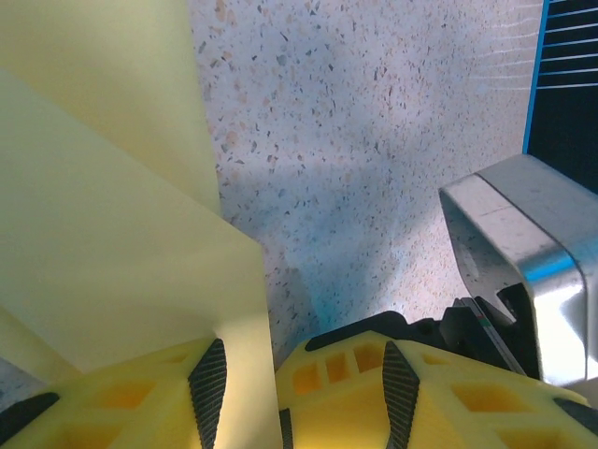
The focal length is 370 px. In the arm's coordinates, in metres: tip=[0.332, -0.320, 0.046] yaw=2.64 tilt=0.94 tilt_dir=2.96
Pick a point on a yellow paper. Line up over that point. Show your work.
Yellow paper: pixel (121, 270)
Where the gripper would land: (258, 337)
Error right in the image ≈ -0.032 m
Error up in the image ≈ 0.028 m
Image right, in the arm's axes = (cos(yaw), sin(yaw)) = (cos(2.64), sin(2.64)) = (-0.877, 0.481)
Image up, in the arm's axes = (-sin(yaw), cos(yaw)) = (-0.481, -0.877)
Move = error right * image right + error up * image up = -0.032 * (-0.877, 0.481) + 0.028 * (-0.481, -0.877) = (0.015, -0.040) m
Goal = tip + move = (0.332, -0.320) + (0.015, -0.040) = (0.347, -0.360) m
Length of the move = sqrt(0.015^2 + (-0.040)^2) = 0.043 m
Lined up before moving (within 0.02 m)? 0.043 >= 0.02, so no
